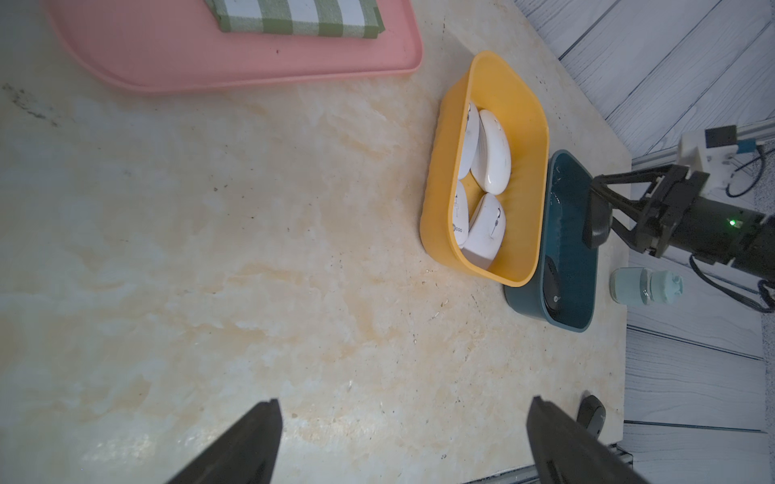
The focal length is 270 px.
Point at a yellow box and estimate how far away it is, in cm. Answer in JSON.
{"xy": [491, 84], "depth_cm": 33.5}
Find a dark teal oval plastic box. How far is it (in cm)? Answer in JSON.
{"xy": [569, 178], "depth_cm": 45.7}
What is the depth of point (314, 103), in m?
0.256
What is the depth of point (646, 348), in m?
0.678
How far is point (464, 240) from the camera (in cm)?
31.9
